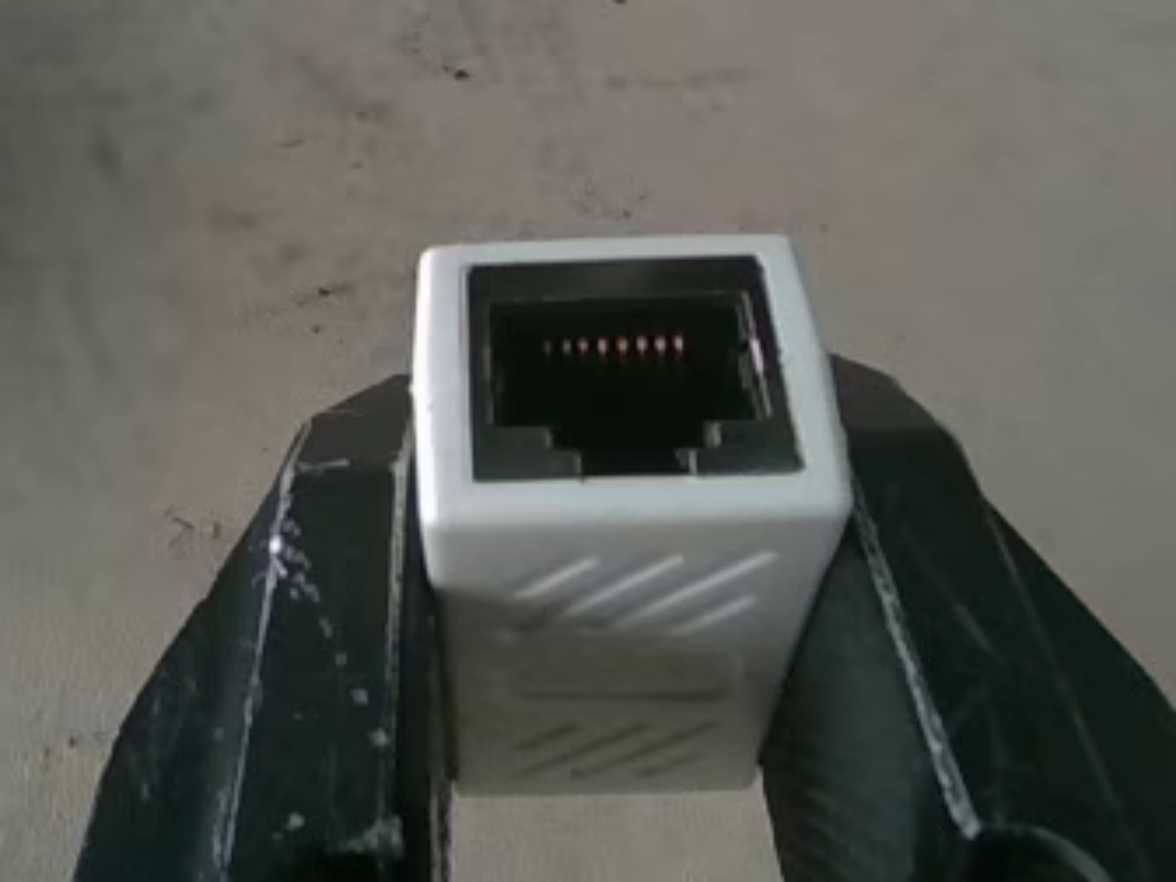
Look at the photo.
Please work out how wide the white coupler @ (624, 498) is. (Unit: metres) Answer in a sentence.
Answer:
For the white coupler @ (624, 498), the width is 0.021 metres.
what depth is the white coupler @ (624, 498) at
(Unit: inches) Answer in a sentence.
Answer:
The range from the camera to the white coupler @ (624, 498) is 2.7 inches.
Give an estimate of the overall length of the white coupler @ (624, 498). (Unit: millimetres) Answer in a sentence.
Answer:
The span of the white coupler @ (624, 498) along its longest direction is 35 millimetres.
